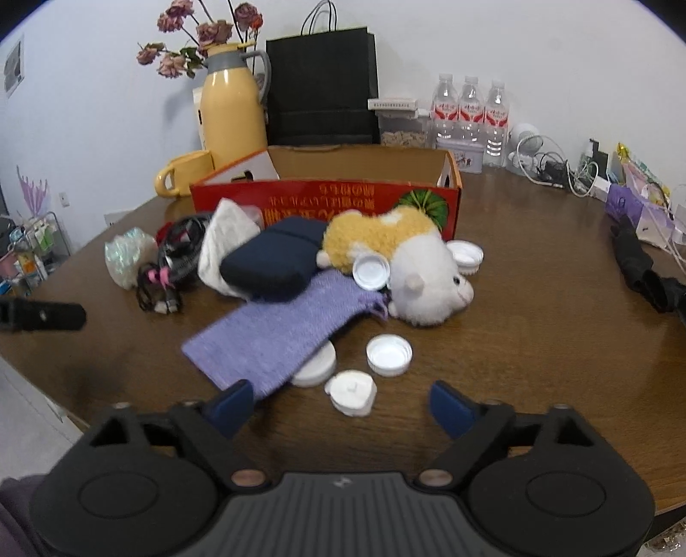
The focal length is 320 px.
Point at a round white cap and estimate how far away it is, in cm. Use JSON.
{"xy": [389, 354], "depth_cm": 20.6}
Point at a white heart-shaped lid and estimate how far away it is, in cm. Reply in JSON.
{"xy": [352, 392], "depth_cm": 18.4}
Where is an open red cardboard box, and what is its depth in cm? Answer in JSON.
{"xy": [326, 202], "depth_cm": 33.0}
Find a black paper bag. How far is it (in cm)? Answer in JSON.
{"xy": [322, 86], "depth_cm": 58.4}
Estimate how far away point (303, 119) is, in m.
0.643
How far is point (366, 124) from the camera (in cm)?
61.6
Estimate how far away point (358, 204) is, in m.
0.323
